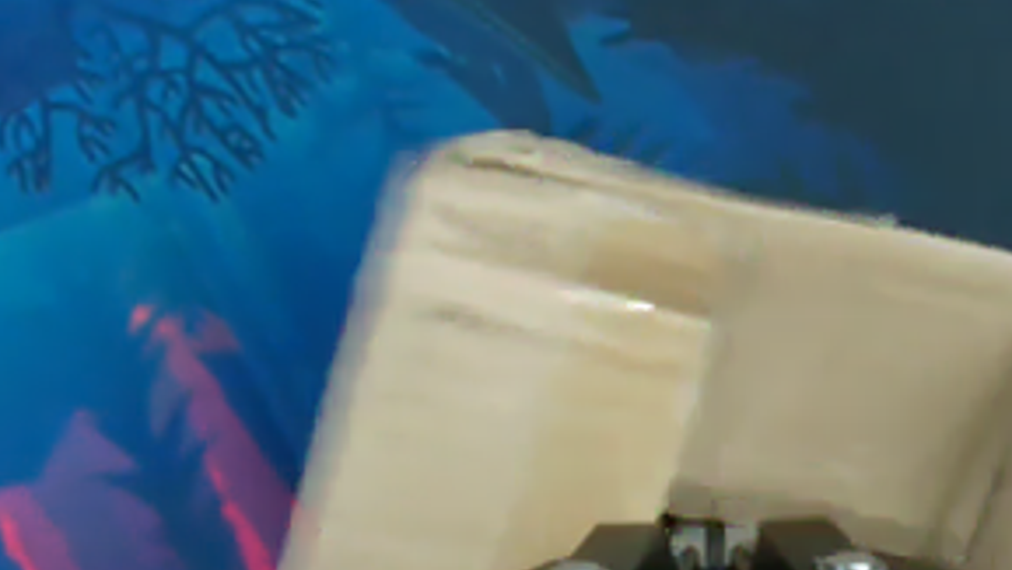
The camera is 0.39 m above the table.
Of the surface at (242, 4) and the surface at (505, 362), the surface at (242, 4) is lower.
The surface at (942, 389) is 0.16 m above the table.
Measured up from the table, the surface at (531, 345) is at 0.16 m.
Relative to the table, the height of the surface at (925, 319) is 0.16 m.
